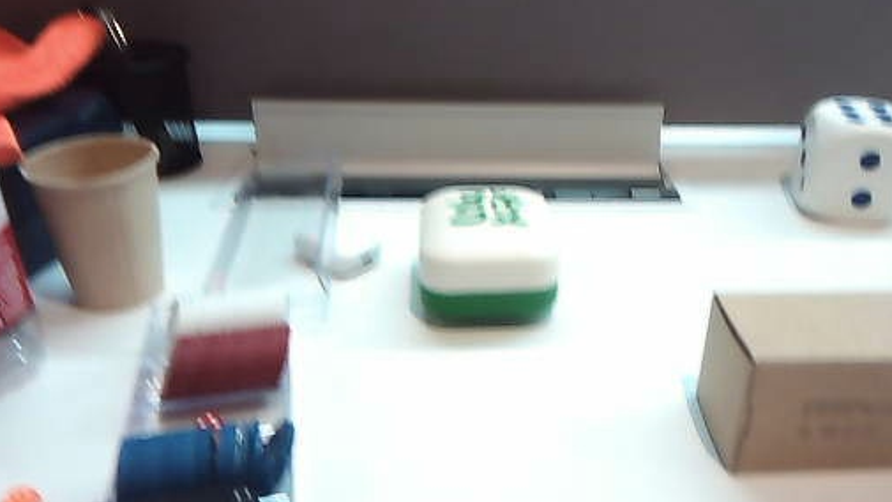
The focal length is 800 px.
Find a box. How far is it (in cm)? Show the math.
Pixel: (882, 377)
Edges: (880, 291), (883, 466)
Size in pixels = √((883 - 880)² + (466 - 291)²) = 175 px
True size ≈ 8.7 cm
Distance from the camera = focal length · true size / size in pixels = 800 · 8.7 / 175 = 39.8 cm
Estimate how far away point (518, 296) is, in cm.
48.5
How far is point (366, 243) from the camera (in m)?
0.56
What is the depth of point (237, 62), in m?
0.72
